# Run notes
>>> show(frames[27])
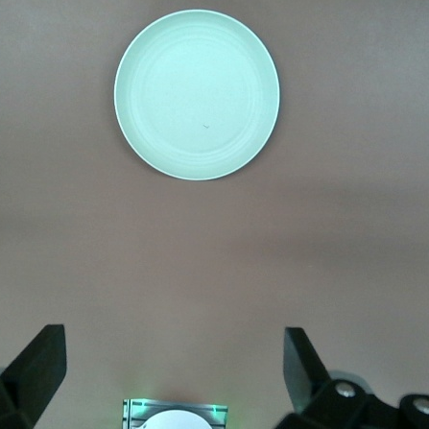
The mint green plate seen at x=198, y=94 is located 16.4 in from the end effector's fingertips.
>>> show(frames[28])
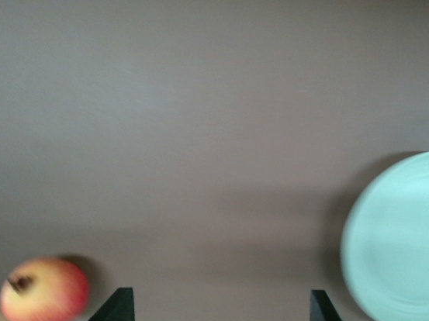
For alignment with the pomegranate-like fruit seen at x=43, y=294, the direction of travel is left.
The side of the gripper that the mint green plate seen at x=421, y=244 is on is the right.
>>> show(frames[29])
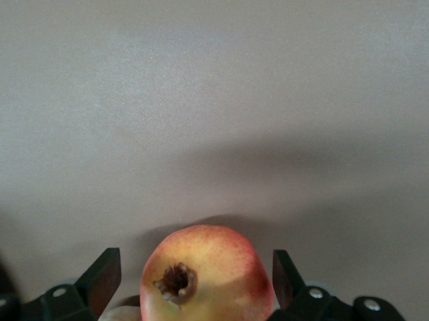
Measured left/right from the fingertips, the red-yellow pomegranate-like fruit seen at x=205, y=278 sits 0.2 in right.
